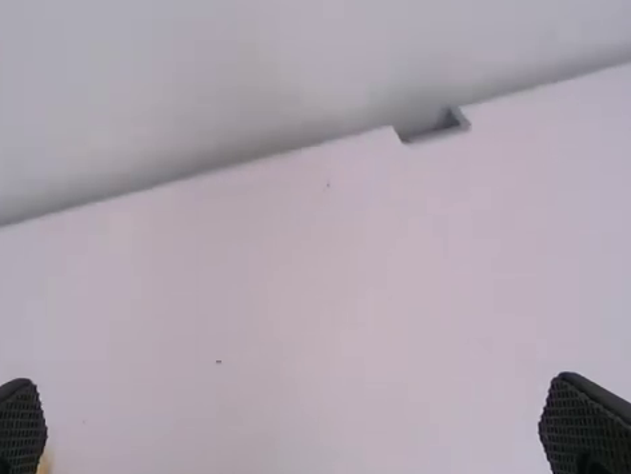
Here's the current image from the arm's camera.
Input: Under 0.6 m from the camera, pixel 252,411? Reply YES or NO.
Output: YES
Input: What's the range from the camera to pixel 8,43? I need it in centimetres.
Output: ~35 cm
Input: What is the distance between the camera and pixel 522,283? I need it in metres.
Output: ~0.38 m
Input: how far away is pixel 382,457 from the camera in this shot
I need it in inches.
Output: ~13 in
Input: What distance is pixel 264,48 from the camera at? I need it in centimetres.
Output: ~42 cm
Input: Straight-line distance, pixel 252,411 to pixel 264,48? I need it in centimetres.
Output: ~28 cm
